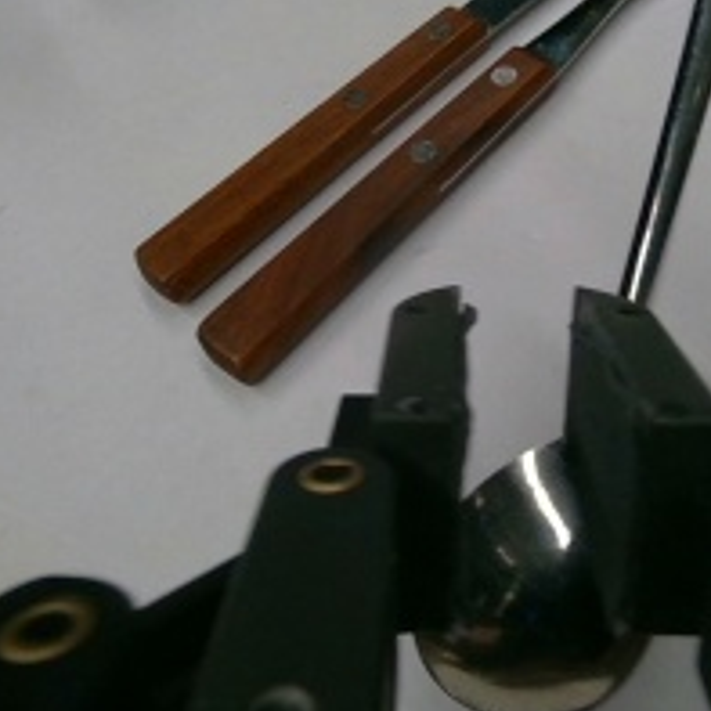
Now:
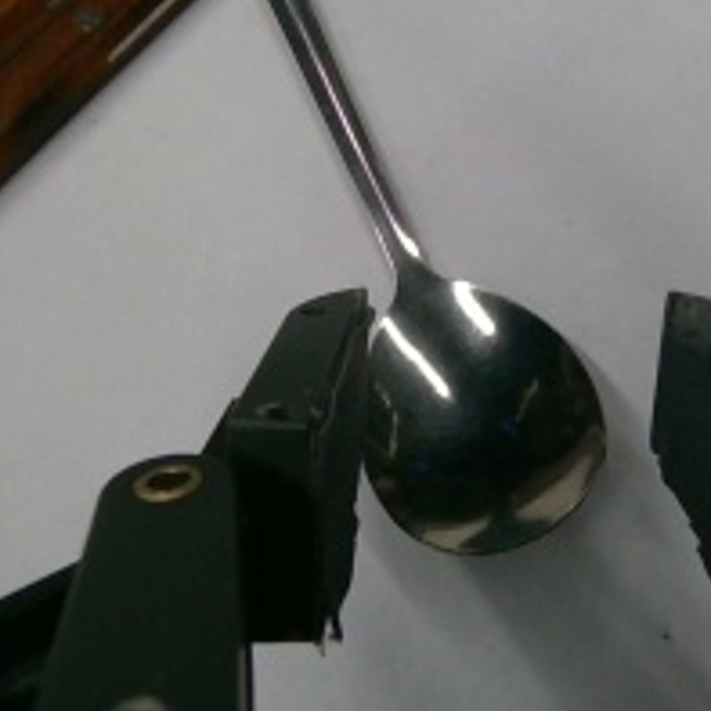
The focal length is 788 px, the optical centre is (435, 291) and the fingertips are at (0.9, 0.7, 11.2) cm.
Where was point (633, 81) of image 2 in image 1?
out of view
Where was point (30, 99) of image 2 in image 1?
[373, 225]
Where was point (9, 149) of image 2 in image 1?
[347, 275]
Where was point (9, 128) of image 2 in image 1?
[352, 254]
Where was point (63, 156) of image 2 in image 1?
[392, 283]
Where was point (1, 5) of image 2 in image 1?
[335, 131]
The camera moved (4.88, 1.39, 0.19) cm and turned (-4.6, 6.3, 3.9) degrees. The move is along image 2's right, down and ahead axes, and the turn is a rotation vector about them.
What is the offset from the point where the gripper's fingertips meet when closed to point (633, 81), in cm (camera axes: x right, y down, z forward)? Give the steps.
In image 1: out of view, so can't triangulate
Estimated depth ≈ 15.0 cm
Right of the camera = (x - centre x) × depth / focal length = (633 - 435) × 15.0 / 788 = 3.8 cm
Down from the camera = (y - centre y) × depth / focal length = (81 - 291) × 15.0 / 788 = -4.0 cm
Offset = (right, down, depth) - fingertips = (3.8, -4.0, 15.0) - (0.9, 0.7, 11.2) = (2.9, -4.7, 3.8) cm
Would closing now pinch that exact spot? no
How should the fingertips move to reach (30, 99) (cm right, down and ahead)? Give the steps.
In image 1: (373, 225)
Lens distortion: small
Corrected for the turn = (373, 225) rotated by (4.6, -6.3, -3.9) degrees = (277, 167)
Parallax in x = 277 - 30 = 247 px
Pixels from centre = 277 - 435 = -158 px
Depth = (focal length × move right - pixels from centre × move ahead) / parallax = (788 × 4.88 - (-158) × 0.19) / 247 = (3845.44 - (-30.02)) / 247 = 3875.46 / 247 = 15.7 cm
Right of the camera = (x - centre x) × depth / focal length = (30 - 435) × 15.7 / 788 = -8.1 cm
Down from the camera = (y - centre y) × depth / focal length = (99 - 291) × 15.7 / 788 = -3.8 cm
Offset = (right, down, depth) - fingertips = (-8.1, -3.8, 15.7) - (0.9, 0.7, 11.2) = (-9.0, -4.5, 4.5) cm
Would closing now pinch that exact spot? no
